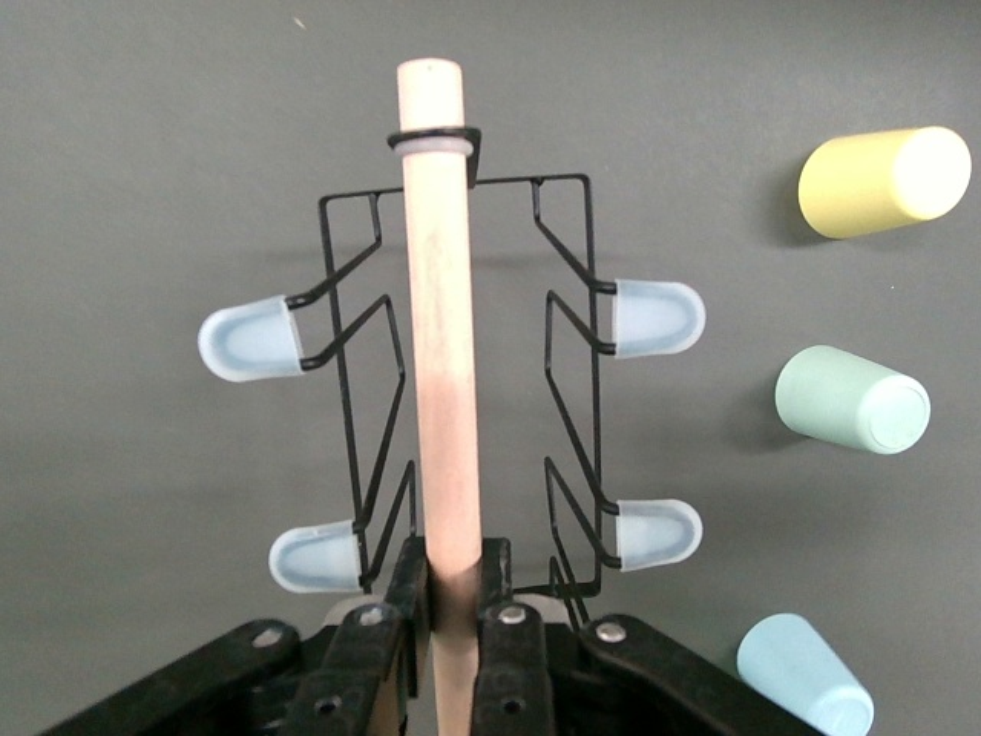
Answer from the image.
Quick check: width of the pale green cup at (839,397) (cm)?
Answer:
6.2 cm.
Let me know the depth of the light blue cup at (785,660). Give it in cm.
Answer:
47.2 cm.
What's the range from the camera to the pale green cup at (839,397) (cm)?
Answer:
41.1 cm.
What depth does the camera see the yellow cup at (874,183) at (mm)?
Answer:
393 mm.
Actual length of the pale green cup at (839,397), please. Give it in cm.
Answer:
10.5 cm.
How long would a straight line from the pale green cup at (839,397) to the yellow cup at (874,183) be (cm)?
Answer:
14.6 cm.
